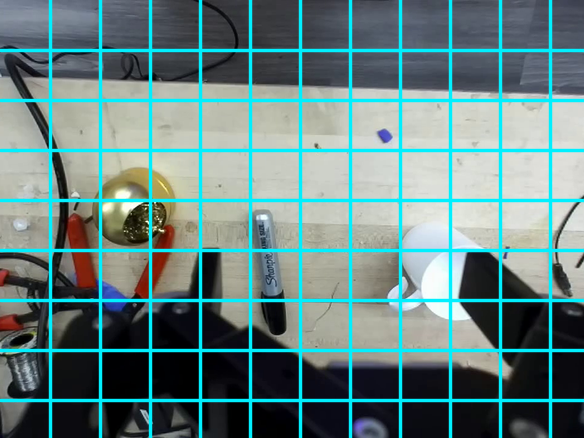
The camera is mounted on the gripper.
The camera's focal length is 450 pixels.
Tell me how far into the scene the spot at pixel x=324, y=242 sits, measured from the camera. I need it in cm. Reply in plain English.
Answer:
Along the camera's viewing axis, the spot at pixel x=324, y=242 is 47 cm out.
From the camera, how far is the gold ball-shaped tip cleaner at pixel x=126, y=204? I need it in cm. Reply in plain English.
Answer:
The depth at the gold ball-shaped tip cleaner at pixel x=126, y=204 is 38 cm.
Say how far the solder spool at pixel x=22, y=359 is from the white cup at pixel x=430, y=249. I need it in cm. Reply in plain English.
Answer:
The distance from the solder spool at pixel x=22, y=359 to the white cup at pixel x=430, y=249 is 41 cm.
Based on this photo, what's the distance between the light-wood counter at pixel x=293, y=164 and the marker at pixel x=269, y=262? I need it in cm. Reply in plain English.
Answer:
A string stretched from the light-wood counter at pixel x=293, y=164 to the marker at pixel x=269, y=262 would measure 10 cm.
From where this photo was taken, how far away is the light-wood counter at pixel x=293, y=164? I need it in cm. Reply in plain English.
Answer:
The z-distance from the camera to the light-wood counter at pixel x=293, y=164 is 45 cm.
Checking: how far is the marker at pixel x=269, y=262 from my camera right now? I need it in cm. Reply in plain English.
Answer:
From the lens, the marker at pixel x=269, y=262 is about 46 cm away.
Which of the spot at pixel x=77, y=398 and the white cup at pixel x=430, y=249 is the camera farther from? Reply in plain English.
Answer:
When the spot at pixel x=77, y=398 and the white cup at pixel x=430, y=249 are compared by camera distance, the farther is the white cup at pixel x=430, y=249.
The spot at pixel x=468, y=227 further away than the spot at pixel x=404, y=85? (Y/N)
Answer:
N
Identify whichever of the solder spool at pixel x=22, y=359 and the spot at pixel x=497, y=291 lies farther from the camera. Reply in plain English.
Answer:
Seen from the camera, of the solder spool at pixel x=22, y=359 and the spot at pixel x=497, y=291 the further one is the solder spool at pixel x=22, y=359.
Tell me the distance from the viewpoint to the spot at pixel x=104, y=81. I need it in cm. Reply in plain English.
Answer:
The picture puts the spot at pixel x=104, y=81 at a depth of 41 cm.
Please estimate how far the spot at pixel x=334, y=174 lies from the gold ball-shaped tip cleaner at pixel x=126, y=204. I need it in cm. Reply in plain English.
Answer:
distance from the spot at pixel x=334, y=174 to the gold ball-shaped tip cleaner at pixel x=126, y=204 is roughly 20 cm
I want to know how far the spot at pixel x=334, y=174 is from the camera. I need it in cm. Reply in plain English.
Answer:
The range from the camera to the spot at pixel x=334, y=174 is 45 cm.
